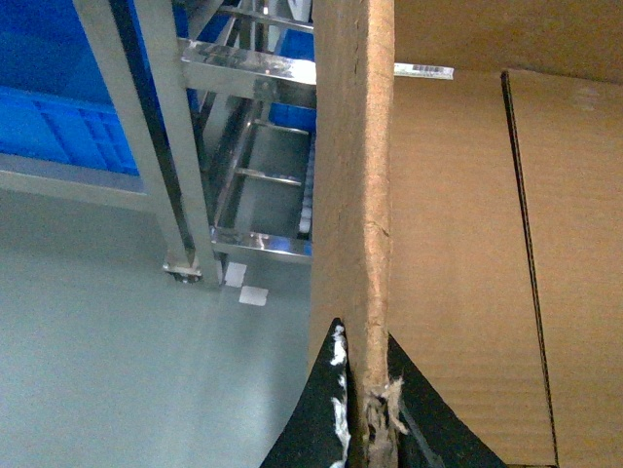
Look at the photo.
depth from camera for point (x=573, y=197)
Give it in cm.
It's roughly 28.4 cm from the lens.
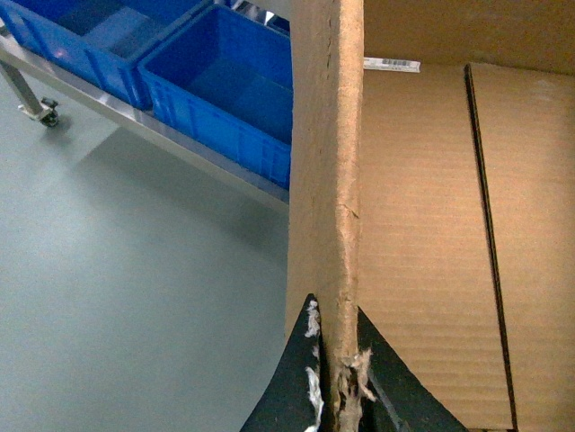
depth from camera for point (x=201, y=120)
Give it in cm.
It's roughly 82.6 cm from the lens.
